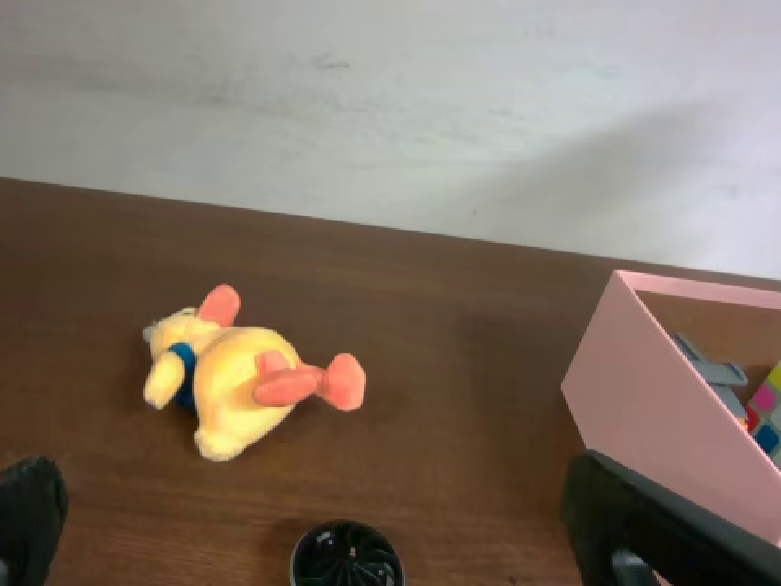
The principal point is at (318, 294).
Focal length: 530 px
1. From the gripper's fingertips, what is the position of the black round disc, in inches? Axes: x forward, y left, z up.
(5.8, -0.6, -3.4)
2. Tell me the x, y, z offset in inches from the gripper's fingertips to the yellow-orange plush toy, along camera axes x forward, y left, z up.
(8.0, 1.8, -0.4)
